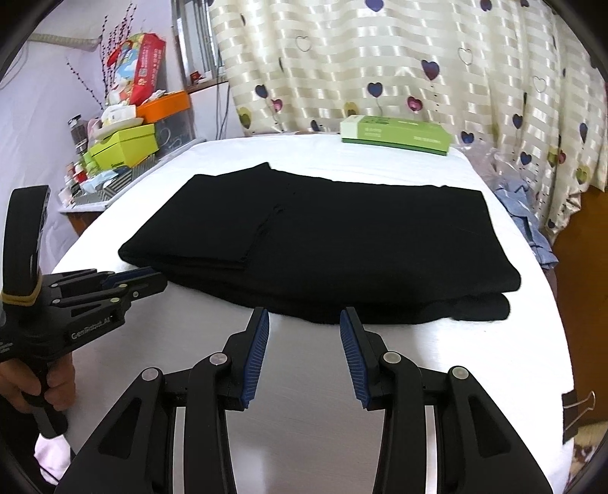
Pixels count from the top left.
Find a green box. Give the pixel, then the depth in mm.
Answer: (395, 133), 408 mm
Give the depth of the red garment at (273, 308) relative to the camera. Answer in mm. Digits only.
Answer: red garment not found
